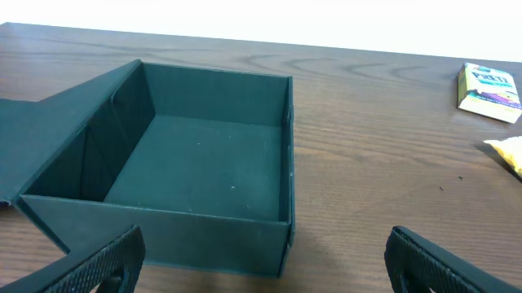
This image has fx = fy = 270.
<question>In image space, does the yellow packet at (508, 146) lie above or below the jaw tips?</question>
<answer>above</answer>
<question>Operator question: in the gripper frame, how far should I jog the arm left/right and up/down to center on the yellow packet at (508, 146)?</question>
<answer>right by 314 millimetres, down by 75 millimetres</answer>
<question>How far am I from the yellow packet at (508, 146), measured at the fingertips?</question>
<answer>approximately 396 millimetres</answer>
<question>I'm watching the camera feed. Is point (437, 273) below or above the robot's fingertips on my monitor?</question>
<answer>below</answer>
